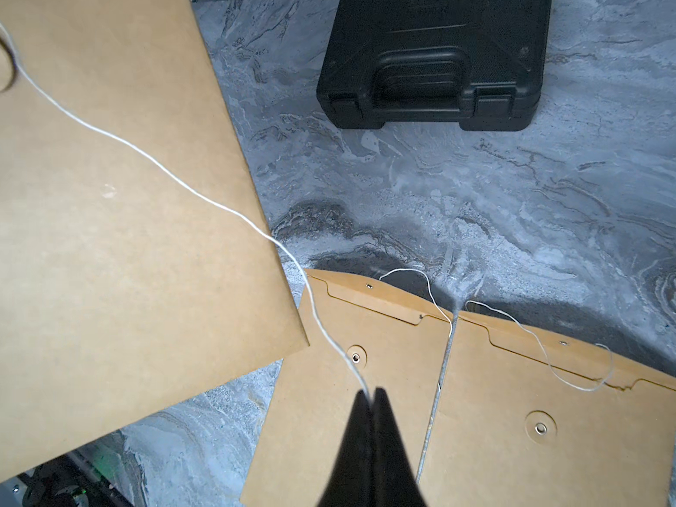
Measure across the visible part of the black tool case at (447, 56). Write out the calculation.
Physical span ≈ 22.8 cm
Edge pixels: (325, 55), (544, 58)
Span in the image = √((544 - 325)² + (58 - 55)²) = 219 px
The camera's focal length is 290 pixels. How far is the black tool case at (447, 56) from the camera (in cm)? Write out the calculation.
Distance from the camera = focal length × physical span / span in the image = 290 × 22.8 / 219 = 30.2 cm
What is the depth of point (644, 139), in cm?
27.8
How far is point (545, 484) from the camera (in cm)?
23.9
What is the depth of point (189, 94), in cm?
14.1
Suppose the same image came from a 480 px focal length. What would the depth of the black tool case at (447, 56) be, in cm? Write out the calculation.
Distance from the camera = focal length × physical span / span in the image = 480 × 22.8 / 219 = 50.0 cm
